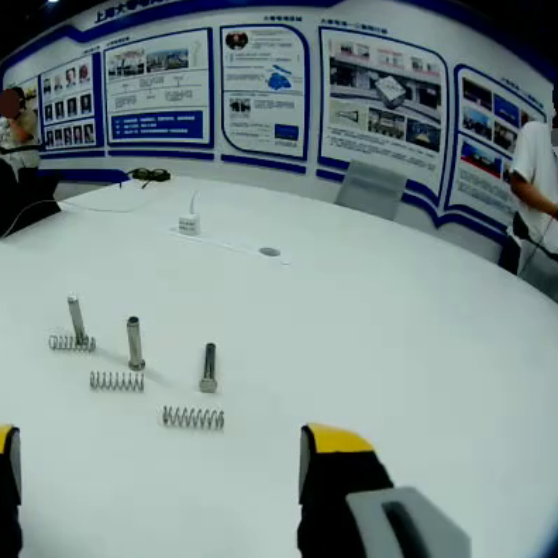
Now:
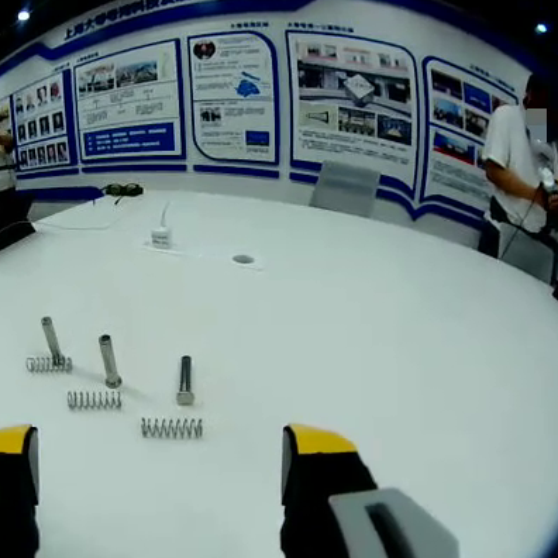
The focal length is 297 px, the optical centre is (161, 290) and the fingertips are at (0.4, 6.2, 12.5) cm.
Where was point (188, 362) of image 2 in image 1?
[212, 350]
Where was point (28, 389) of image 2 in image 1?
[49, 368]
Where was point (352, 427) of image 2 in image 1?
[367, 427]
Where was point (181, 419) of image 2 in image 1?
[202, 409]
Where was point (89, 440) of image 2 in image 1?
[109, 423]
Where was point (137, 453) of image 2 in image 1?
[156, 440]
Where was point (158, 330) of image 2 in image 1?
[182, 315]
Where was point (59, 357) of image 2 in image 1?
[83, 336]
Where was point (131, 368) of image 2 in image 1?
[154, 352]
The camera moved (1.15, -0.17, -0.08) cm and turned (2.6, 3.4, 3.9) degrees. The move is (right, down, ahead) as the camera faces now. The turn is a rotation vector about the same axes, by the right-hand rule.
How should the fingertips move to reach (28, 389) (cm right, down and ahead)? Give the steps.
In image 1: (49, 368)
Lens distortion: too large to triangulate
Depth ≈ 27.8 cm
Right of the camera ≈ -14.0 cm
Down from the camera ≈ 10.4 cm
From the fingertips = (right, down, depth) - fingertips = (-14.0, 10.4, 27.8) - (0.4, 6.2, 12.5) = (-14.4, 4.2, 15.3) cm
If I closed now, would that point be between the fingertips? no
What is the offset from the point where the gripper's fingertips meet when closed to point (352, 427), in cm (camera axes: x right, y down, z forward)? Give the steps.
In image 1: (367, 427)
Lens distortion: too large to triangulate
Depth ≈ 20.8 cm
Right of the camera ≈ 17.5 cm
Down from the camera ≈ 12.5 cm
From the fingertips = (right, down, depth) - fingertips = (17.5, 12.5, 20.8) - (0.4, 6.2, 12.5) = (17.1, 6.3, 8.3) cm
If I closed now, would that point be between the fingertips? no
